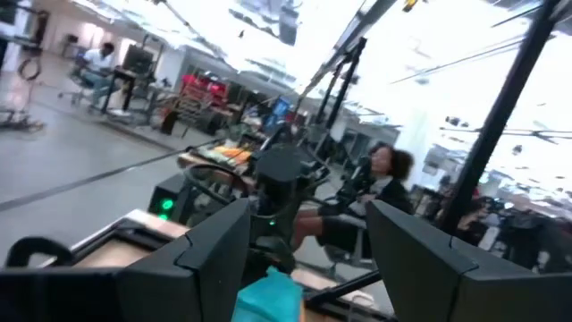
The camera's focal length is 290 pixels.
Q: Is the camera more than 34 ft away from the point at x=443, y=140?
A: no
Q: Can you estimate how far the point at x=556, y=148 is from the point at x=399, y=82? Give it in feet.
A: 7.3
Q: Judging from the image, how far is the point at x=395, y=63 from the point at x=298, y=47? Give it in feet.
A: 5.3
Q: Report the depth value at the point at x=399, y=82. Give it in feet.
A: 15.3
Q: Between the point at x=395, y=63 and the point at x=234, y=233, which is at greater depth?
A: point at x=395, y=63
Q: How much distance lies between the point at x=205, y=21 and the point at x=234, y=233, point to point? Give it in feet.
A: 18.4
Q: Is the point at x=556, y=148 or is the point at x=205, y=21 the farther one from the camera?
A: point at x=205, y=21
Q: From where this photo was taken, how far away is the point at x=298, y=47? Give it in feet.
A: 16.0
